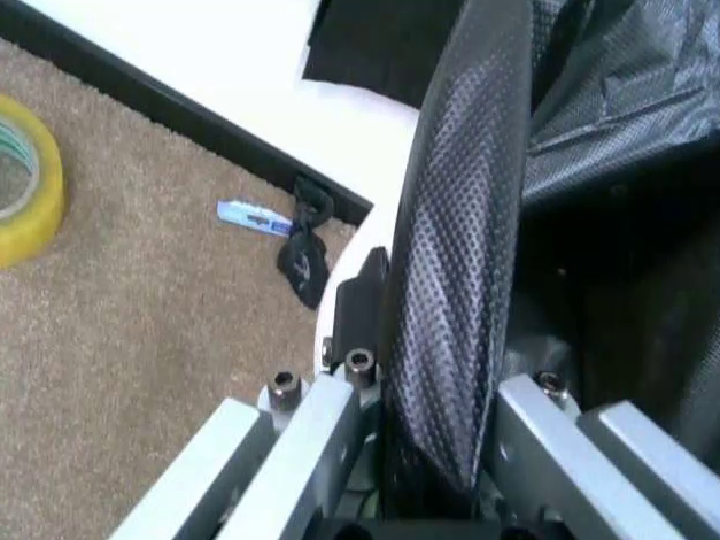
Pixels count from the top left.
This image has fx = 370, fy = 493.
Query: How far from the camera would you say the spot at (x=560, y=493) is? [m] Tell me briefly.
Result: Around 0.065 m.
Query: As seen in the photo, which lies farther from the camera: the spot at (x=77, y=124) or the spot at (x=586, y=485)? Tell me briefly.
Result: Farther: the spot at (x=77, y=124)
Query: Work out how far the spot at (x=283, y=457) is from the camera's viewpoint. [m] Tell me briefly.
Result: The depth is 0.068 m.
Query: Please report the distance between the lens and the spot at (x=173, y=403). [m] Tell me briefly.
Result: Looks like 0.405 m.
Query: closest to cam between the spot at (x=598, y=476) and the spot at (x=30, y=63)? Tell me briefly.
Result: That would be the spot at (x=598, y=476).
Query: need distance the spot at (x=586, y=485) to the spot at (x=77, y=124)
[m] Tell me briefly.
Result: I'd say 0.539 m.
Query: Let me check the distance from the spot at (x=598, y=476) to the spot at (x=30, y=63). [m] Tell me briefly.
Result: approx 0.579 m
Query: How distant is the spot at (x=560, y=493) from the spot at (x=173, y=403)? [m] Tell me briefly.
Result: They're about 0.424 m apart.
